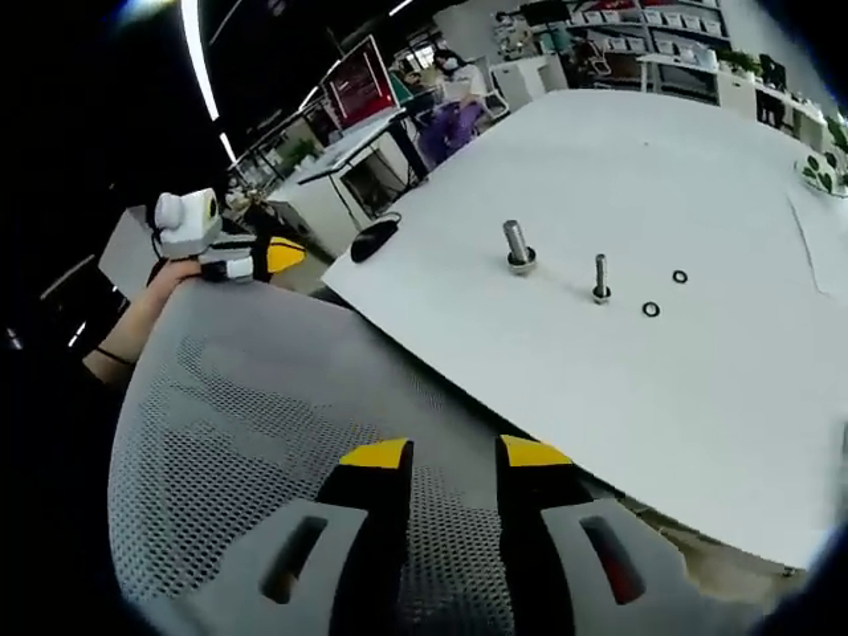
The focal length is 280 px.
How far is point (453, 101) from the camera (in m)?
2.006
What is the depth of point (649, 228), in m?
0.279
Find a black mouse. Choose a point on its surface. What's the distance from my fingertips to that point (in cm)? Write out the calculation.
Where the fingertips would meet: pixel (464, 430), depth ≈ 12.8 cm
Black mouse: pixel (372, 237), depth ≈ 51.5 cm
Forward = object depth − fingertip depth = 51.5 − 12.8 = 38.7 cm
Right of the fingertips ≈ -14.3 cm
Down from the fingertips ≈ -20.8 cm
Straight-line distance = √(forward² + right² + down²) = √(38.7² + (-14.3)² + (-20.8)²) = 46.2 cm
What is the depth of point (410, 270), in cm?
43.2
